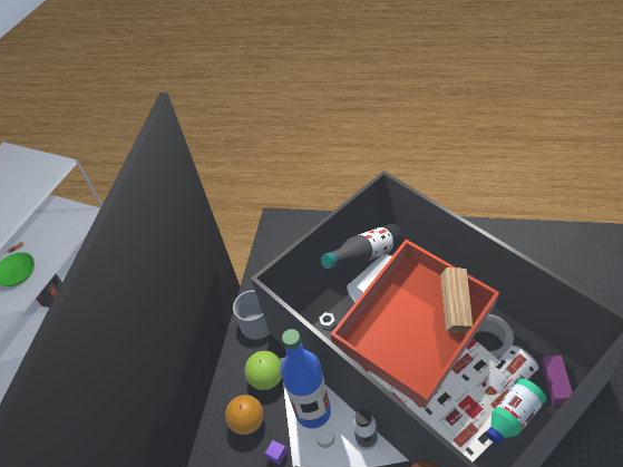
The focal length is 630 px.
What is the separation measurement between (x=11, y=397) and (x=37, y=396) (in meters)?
0.06

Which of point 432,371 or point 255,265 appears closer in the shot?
point 432,371

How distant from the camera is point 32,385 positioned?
1036mm

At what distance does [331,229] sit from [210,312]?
23.14 inches

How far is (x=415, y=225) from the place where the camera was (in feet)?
4.78

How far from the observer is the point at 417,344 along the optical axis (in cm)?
123.5

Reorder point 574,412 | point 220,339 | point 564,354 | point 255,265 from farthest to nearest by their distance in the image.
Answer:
point 220,339 > point 255,265 > point 564,354 > point 574,412

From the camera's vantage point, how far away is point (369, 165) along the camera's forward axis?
283.8cm

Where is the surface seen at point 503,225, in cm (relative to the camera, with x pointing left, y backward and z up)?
(-47.6, -156.2, 1.9)

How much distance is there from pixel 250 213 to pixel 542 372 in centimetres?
166.6

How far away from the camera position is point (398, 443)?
3.956ft

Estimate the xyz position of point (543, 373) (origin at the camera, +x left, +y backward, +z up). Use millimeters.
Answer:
(-477, -1300, -289)

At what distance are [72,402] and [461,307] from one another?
74.7 centimetres

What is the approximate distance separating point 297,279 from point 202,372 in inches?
21.71

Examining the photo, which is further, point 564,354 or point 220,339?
point 220,339

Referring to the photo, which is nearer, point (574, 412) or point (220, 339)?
point (574, 412)

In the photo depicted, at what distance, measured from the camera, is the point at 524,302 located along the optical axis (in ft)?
4.32

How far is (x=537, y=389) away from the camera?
1.15 metres

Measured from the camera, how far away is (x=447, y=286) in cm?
123.8

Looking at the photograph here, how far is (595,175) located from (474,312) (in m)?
1.66

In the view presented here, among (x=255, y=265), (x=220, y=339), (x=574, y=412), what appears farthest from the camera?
(x=220, y=339)

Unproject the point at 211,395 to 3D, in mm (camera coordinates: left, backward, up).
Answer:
(218, -1370, -351)

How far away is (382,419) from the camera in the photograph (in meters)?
1.19
